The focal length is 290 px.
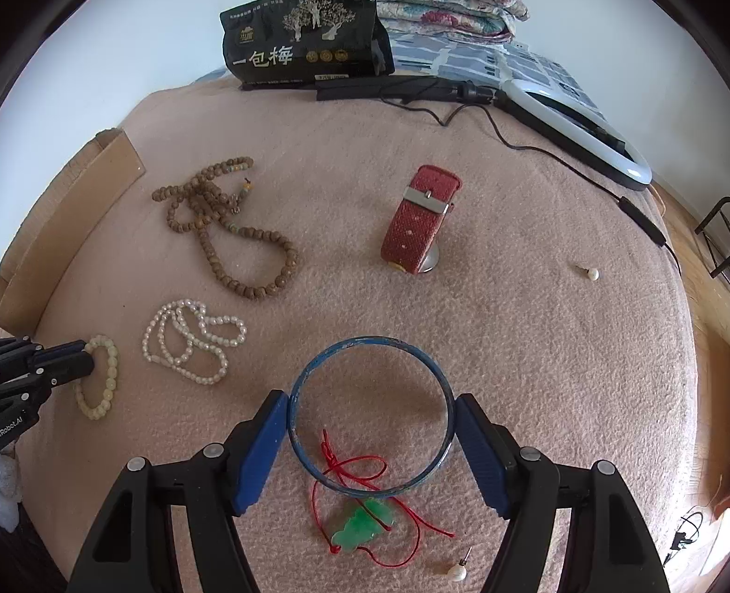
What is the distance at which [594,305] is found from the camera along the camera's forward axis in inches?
5.63

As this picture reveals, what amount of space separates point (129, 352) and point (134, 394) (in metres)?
0.03

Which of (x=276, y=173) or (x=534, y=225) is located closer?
(x=534, y=225)

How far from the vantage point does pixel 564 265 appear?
15.8cm

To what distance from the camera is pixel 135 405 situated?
4.70 inches

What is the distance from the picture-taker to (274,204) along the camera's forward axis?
0.608 ft

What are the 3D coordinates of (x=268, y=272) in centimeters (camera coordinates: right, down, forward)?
(-5.5, -1.4, 15.8)

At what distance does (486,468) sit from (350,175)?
7.74 inches

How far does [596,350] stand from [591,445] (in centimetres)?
5.7

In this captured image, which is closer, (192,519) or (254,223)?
(192,519)

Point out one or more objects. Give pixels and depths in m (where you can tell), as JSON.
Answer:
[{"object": "green pendant", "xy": [361, 531], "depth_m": 0.094}, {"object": "blue bangle", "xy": [366, 349]}, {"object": "red cord", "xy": [353, 465]}, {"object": "red-strapped watch", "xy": [418, 223], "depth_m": 0.117}]

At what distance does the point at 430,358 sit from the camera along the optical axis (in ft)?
0.40

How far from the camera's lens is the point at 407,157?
21.0cm

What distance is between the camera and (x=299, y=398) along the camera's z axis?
124 millimetres

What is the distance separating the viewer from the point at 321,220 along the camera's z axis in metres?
0.18

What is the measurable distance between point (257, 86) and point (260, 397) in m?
0.42

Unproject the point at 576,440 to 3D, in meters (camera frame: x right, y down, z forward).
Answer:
(0.113, 0.074, 0.106)

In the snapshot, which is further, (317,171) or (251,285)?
(317,171)
